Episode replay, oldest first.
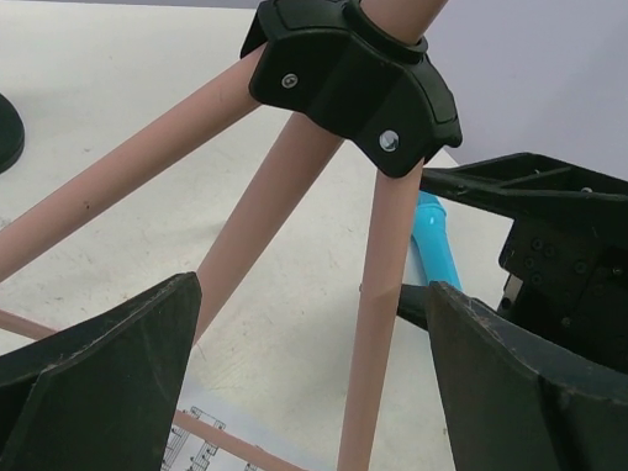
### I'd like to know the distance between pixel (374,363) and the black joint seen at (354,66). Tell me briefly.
approx 4.0 inches

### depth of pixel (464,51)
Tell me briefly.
It's 29.9 inches away.

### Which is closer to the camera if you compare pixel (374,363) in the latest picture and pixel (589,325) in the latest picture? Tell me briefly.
It looks like pixel (374,363) in the latest picture is nearer.

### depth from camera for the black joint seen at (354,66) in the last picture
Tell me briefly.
Somewhere near 5.6 inches.

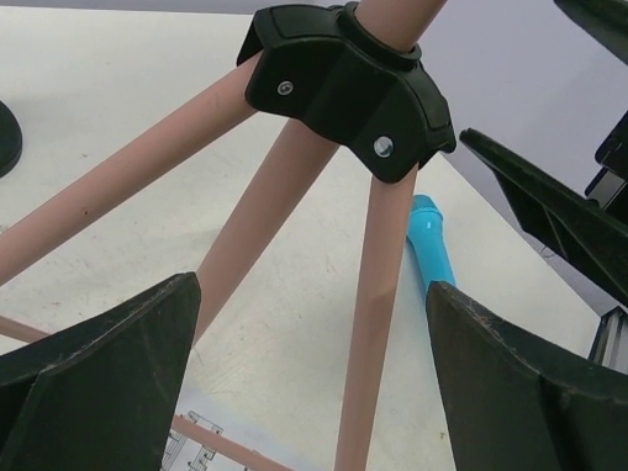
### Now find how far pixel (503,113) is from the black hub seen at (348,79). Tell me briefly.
~27.9 inches

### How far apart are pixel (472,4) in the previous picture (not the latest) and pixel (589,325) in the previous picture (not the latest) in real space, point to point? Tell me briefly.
Around 26.3 inches, point to point.

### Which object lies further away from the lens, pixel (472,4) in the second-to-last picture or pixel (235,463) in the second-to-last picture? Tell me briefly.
Pixel (472,4) in the second-to-last picture sits farther back.

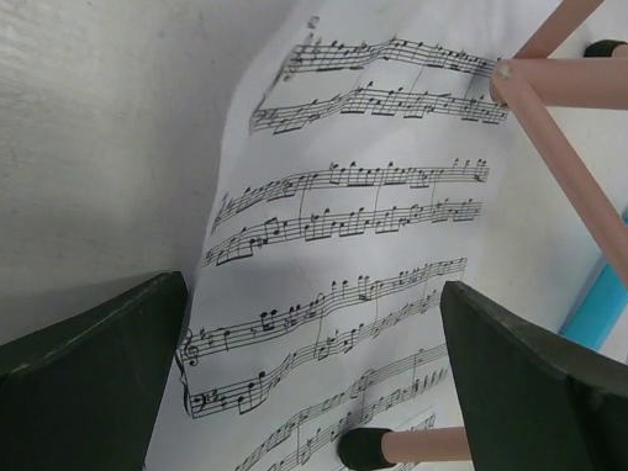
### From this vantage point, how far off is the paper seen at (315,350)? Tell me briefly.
About 8.1 inches.

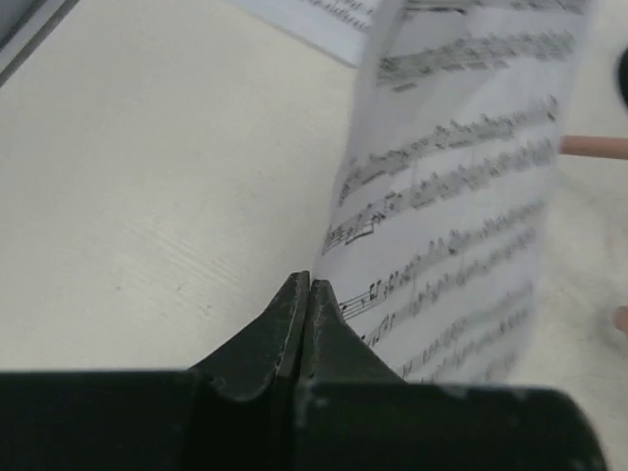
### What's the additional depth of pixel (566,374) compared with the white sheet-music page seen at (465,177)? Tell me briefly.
7.4 inches behind.

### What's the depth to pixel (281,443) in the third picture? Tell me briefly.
Approximately 8.1 inches.

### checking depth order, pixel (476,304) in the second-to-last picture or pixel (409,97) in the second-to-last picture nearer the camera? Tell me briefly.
Pixel (476,304) in the second-to-last picture is nearer the lens.

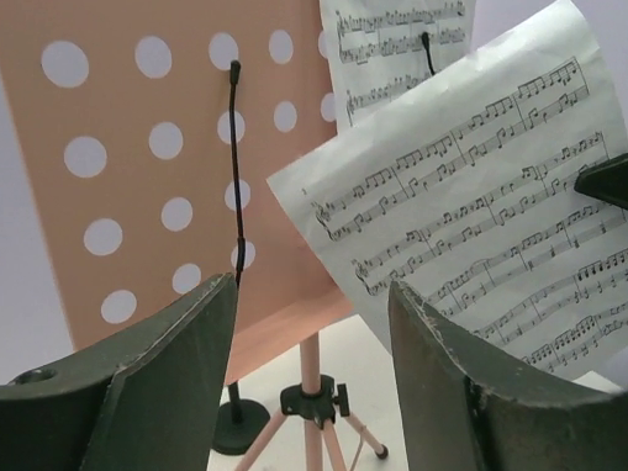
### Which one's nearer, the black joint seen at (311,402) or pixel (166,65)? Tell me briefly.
Pixel (166,65).

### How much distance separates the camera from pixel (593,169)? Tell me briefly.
I'd say 11.6 inches.

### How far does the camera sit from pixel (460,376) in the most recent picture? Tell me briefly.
I'd estimate 3.0 inches.

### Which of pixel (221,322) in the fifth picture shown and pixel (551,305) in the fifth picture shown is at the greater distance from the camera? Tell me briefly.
The farther one is pixel (551,305) in the fifth picture shown.

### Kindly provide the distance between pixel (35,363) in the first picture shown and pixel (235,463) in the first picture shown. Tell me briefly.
Straight line: 10.8 inches.

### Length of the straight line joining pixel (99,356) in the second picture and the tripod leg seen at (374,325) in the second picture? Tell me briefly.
They're about 3.8 inches apart.

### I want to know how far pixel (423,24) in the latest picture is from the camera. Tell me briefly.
16.3 inches, roughly.

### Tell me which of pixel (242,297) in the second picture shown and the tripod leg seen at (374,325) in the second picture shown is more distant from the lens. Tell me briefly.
Pixel (242,297) in the second picture shown is more distant.

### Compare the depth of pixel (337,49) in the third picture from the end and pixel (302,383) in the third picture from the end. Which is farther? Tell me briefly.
Pixel (302,383) in the third picture from the end is further.

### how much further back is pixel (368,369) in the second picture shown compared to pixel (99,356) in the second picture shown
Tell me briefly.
Estimated 3.2 inches.

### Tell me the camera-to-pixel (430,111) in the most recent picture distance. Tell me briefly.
10.6 inches from the camera.

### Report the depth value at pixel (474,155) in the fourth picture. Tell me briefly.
Estimated at 6.8 inches.

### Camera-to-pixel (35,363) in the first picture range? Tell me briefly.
3.2 inches from the camera.

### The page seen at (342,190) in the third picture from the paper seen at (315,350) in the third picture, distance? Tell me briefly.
It comes to 2.7 inches.

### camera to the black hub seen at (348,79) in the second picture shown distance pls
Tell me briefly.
Roughly 5.0 inches.

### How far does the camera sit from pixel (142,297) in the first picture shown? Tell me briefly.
About 4.9 inches.

